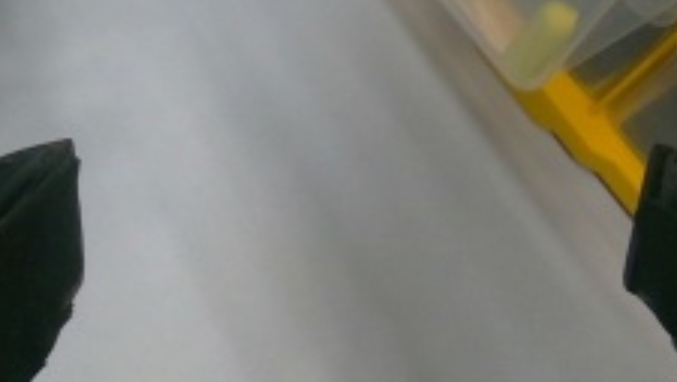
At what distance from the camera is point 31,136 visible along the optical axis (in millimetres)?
285

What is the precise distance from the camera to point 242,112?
0.301 m

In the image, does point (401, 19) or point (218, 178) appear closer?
point (218, 178)

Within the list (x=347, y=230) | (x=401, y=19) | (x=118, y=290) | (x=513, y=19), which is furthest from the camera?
(x=401, y=19)

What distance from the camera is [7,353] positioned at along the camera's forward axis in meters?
0.071

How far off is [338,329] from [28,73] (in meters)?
0.184

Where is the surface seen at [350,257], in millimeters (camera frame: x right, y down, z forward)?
(5, 28, 286)

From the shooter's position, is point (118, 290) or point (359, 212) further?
point (359, 212)

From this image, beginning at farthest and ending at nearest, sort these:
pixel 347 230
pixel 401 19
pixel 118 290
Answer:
1. pixel 401 19
2. pixel 347 230
3. pixel 118 290

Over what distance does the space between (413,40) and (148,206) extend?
0.495 ft

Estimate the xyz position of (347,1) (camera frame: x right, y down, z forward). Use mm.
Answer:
(4, -96, 327)

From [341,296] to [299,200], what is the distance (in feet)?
0.150

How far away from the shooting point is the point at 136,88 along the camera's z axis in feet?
0.979

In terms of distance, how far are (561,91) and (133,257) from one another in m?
0.199

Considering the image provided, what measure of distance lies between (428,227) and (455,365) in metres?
0.058

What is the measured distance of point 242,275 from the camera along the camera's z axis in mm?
277

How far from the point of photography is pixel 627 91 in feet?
0.888

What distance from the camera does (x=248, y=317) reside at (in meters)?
0.272

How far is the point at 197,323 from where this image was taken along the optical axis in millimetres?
269

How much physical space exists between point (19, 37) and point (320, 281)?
0.606ft

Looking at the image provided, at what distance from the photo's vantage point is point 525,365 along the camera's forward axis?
11.02 inches

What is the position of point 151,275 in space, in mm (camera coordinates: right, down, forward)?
(-78, 35, 273)
